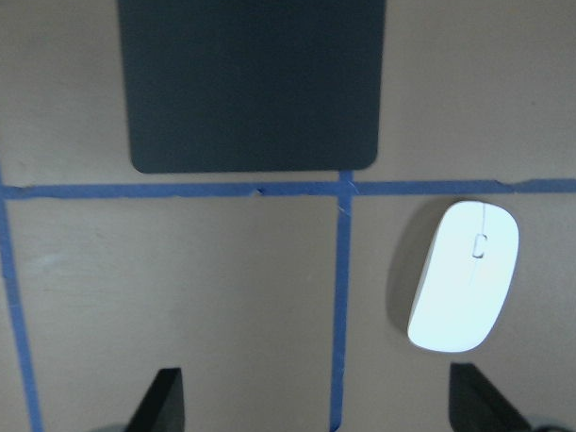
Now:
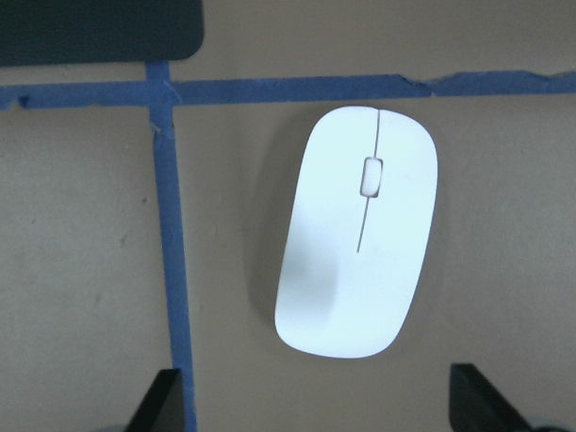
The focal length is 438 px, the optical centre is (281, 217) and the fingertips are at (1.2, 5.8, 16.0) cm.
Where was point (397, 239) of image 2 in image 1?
[492, 282]
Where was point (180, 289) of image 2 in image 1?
[342, 306]
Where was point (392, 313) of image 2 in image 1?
[483, 323]
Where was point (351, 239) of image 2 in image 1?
[464, 282]
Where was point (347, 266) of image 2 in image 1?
[460, 297]
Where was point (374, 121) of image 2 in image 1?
[481, 211]
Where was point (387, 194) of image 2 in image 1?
[488, 256]
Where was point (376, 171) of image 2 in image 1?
[483, 242]
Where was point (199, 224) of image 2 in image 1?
[359, 267]
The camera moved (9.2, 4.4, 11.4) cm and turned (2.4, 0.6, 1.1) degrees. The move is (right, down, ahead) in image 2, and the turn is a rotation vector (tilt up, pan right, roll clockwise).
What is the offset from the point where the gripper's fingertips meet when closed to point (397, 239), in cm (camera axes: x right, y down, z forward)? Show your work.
In image 1: (492, 282)
Lens distortion: small
Without the rotation = (492, 282) rotated by (-2.4, -0.6, -1.1) degrees = (489, 296)
Parallax in x = 489 - 397 = 92 px
Pixels from centre = 489 - 281 = 208 px
Depth = (focal length * move right - pixels from centre * move ahead) / parallax = (438 * 9.2 - 208 * 11.4) / 92 = (4029.6 - 2371.2) / 92 = 1658.4 / 92 = 18.0 cm
Right of the camera = (x - centre x) * depth / focal length = (397 - 281) * 18.0 / 438 = 4.8 cm
Down from the camera = (y - centre y) * depth / focal length = (239 - 217) * 18.0 / 438 = 0.9 cm
From the fingertips = (right, down, depth) - fingertips = (4.8, 0.9, 18.0) - (1.2, 5.8, 16.0) = (3.6, -4.9, 2.0) cm
Between the fingers? no
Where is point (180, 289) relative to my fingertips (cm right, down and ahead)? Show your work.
In image 1: (342, 306)
Lens distortion: small
Without the rotation = (342, 306) rotated by (-2.4, -0.6, -1.1) degrees = (340, 324)
Parallax in x = 340 - 180 = 160 px
Pixels from centre = 340 - 281 = 59 px
Depth = (focal length * move right - pixels from centre * move ahead) / parallax = (438 * 9.2 - 59 * 11.4) / 160 = (4029.6 - 672.6) / 160 = 3357 / 160 = 21.0 cm
Right of the camera = (x - centre x) * depth / focal length = (180 - 281) * 21.0 / 438 = -4.8 cm
Down from the camera = (y - centre y) * depth / focal length = (289 - 217) * 21.0 / 438 = 3.5 cm
From the fingertips = (right, down, depth) - fingertips = (-4.8, 3.5, 21.0) - (1.2, 5.8, 16.0) = (-6.0, -2.3, 5.0) cm
Between the fingers? no
